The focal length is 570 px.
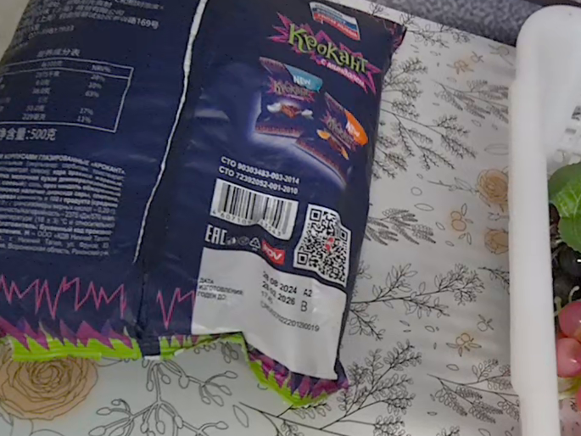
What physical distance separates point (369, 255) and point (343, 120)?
68 mm

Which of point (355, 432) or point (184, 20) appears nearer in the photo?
point (355, 432)

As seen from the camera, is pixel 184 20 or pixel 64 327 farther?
pixel 184 20

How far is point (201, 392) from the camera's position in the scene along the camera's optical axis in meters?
0.281

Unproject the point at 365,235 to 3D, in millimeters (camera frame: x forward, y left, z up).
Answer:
(330, -43, -9)

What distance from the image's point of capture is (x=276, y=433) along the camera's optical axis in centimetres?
27.0

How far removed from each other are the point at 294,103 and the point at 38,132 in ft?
0.351

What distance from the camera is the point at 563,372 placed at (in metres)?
0.246

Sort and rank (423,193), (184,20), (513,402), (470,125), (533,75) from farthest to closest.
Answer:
1. (470,125)
2. (423,193)
3. (184,20)
4. (513,402)
5. (533,75)

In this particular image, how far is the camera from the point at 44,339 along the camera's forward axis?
269mm

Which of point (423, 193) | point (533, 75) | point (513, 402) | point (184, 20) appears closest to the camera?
point (533, 75)

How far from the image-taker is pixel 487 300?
311 millimetres

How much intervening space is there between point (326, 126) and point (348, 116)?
0.017 metres

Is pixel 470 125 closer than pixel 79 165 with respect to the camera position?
No

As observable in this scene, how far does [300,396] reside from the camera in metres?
0.264

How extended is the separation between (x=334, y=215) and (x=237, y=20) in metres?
0.104

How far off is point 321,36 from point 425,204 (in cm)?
10.1

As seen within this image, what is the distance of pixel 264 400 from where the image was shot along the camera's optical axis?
0.279m

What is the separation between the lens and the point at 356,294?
0.311m

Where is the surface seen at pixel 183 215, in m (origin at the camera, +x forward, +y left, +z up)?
(0.280, 0.042, -0.001)

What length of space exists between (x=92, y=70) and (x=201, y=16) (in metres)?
0.057

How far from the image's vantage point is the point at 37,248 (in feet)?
0.890

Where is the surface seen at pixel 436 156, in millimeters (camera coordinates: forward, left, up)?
(365, -93, 37)
